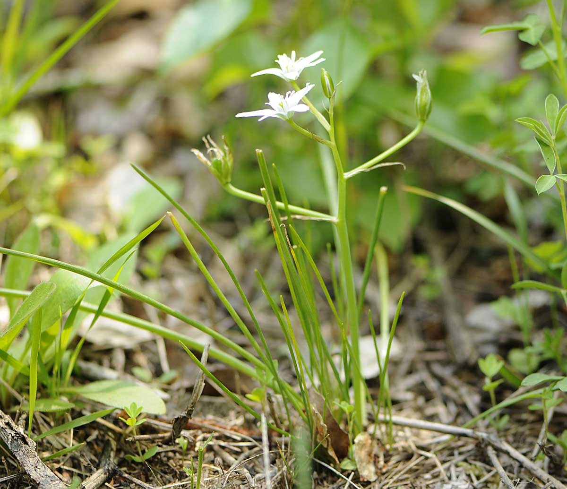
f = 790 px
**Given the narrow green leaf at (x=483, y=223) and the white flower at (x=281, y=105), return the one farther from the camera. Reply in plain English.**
Between the narrow green leaf at (x=483, y=223) and the white flower at (x=281, y=105), the greater distance from the camera belongs to the narrow green leaf.

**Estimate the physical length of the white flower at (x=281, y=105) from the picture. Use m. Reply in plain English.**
The true length of the white flower at (x=281, y=105), not its pixel size, is 0.034 m.

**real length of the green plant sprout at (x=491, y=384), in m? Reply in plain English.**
At full length, the green plant sprout at (x=491, y=384) measures close to 0.036 m.

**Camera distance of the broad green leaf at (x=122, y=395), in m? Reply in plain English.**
The broad green leaf at (x=122, y=395) has a depth from the camera of 0.360 m.

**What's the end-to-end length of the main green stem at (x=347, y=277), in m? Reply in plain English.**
Based on the photo, the length of the main green stem at (x=347, y=277) is estimated at 0.149 m.

